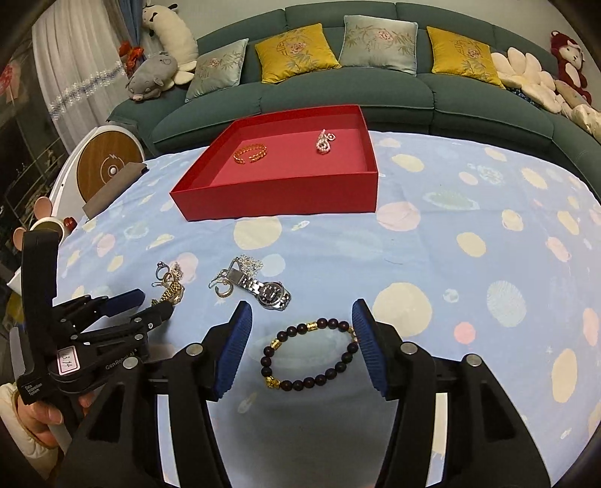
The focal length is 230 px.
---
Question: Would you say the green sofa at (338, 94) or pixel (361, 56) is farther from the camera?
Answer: pixel (361, 56)

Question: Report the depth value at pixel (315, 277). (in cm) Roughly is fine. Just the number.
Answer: 20

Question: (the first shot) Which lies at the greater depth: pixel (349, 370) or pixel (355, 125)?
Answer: pixel (355, 125)

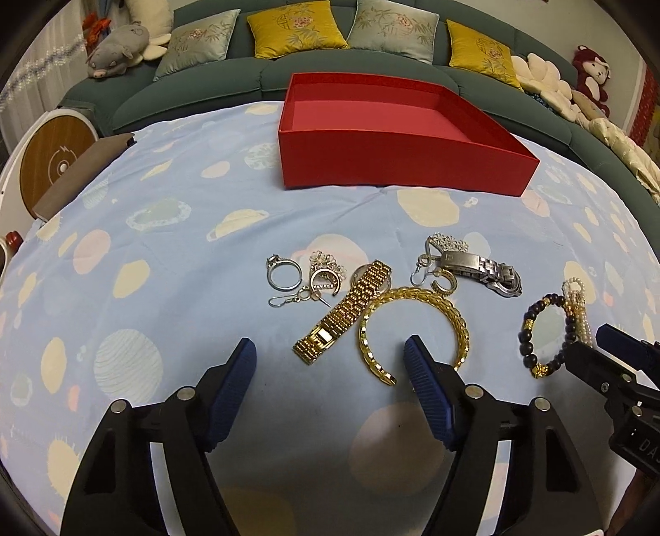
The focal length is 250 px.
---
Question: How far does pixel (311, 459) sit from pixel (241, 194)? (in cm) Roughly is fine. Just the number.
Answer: 19

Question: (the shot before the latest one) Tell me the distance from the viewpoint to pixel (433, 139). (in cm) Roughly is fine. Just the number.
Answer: 32

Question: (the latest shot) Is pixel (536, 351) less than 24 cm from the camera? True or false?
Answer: true

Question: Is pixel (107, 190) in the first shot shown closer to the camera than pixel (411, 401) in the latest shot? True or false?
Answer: false

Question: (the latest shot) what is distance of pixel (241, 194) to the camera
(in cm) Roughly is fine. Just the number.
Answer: 19

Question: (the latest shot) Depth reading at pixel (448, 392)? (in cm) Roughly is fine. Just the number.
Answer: 7

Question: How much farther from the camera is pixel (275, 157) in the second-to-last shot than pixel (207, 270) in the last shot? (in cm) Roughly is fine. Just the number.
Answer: 21

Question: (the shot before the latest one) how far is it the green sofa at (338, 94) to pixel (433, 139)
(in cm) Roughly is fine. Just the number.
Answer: 58

